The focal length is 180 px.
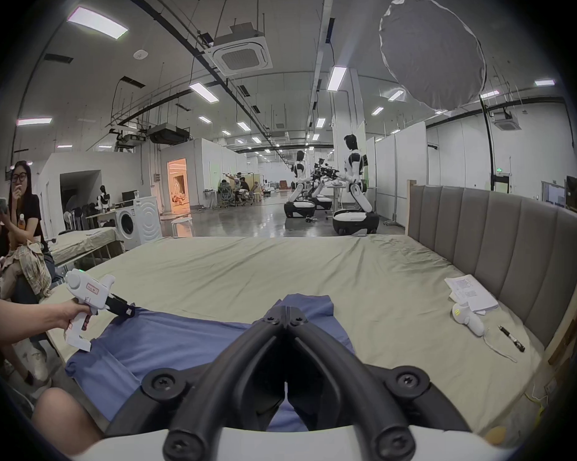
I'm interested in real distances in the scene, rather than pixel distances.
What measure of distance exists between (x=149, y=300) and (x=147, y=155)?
857.1cm

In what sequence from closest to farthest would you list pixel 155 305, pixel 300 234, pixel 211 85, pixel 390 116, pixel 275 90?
pixel 155 305
pixel 300 234
pixel 211 85
pixel 275 90
pixel 390 116

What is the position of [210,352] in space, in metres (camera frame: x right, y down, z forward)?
(-0.166, 0.260, 0.296)

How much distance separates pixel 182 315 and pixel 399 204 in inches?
141.49

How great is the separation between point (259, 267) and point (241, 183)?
23.923 feet

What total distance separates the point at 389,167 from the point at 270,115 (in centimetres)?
744.2

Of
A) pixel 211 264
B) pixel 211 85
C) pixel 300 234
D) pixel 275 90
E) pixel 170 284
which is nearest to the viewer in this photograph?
pixel 170 284

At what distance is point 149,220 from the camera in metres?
2.373

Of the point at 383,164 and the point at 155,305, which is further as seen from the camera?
the point at 383,164

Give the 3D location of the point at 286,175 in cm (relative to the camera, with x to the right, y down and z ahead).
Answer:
(-6.7, -262.2, 824.5)

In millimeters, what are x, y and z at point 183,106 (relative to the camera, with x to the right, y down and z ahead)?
(-5092, -6164, 6349)

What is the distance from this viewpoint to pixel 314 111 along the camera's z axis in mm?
7084

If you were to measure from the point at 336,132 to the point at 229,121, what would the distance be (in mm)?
5456

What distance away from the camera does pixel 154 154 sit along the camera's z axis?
607.1cm

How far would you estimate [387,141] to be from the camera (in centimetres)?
309.7

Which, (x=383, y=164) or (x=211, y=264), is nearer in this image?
(x=211, y=264)

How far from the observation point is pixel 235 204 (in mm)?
7167

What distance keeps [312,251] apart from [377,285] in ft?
1.295

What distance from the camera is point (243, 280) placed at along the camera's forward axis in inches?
24.36

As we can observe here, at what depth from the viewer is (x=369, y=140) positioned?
3964 mm

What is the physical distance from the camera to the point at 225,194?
716.5 centimetres

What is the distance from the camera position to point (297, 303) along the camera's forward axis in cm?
46.8
